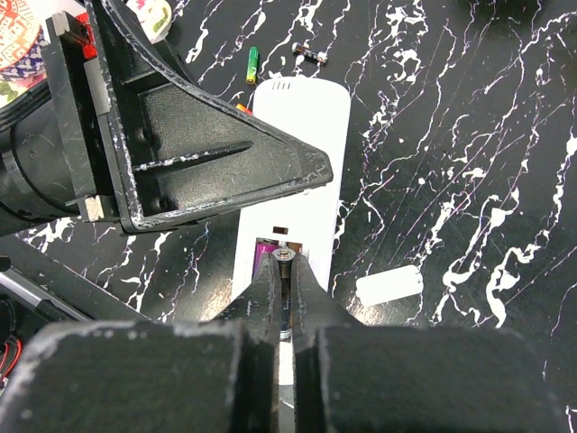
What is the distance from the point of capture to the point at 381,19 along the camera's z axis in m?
0.41

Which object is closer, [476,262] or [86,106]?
[86,106]

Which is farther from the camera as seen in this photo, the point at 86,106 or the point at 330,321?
the point at 86,106

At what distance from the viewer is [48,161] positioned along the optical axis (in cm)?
15.8

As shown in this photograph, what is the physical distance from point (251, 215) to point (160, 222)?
3.9cm

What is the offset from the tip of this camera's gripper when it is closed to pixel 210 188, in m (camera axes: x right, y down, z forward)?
(-0.033, -0.033, 0.002)

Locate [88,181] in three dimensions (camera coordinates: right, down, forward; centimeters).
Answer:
(-8.1, -1.5, 14.0)

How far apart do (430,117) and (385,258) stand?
0.520ft

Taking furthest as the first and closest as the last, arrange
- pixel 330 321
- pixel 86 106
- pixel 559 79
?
pixel 559 79 > pixel 86 106 > pixel 330 321

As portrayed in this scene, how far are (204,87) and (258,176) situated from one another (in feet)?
1.04

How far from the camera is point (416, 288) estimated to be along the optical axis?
0.34 m

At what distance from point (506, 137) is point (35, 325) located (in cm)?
53.3

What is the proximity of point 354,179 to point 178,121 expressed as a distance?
24.7 cm

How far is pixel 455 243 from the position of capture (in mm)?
345

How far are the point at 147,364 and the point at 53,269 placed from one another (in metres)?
0.45

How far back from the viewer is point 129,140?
0.465ft

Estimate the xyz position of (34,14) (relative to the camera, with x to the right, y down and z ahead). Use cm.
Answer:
(-29.2, -23.3, 39.7)

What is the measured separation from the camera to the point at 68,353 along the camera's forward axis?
32 mm

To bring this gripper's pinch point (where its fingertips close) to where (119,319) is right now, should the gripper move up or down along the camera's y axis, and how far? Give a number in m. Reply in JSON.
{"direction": "down", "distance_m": 0.087}

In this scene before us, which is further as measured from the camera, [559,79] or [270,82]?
[559,79]

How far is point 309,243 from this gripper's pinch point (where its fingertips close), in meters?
0.01

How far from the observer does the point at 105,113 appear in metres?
0.14

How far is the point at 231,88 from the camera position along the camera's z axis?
0.41 m

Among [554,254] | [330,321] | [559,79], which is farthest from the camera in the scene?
[559,79]

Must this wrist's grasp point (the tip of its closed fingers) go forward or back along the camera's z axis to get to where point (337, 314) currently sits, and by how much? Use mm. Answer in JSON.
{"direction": "back", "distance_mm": 63}

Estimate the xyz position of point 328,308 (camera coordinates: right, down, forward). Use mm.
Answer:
(9, 22, 90)

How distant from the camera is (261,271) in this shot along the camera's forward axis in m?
0.12
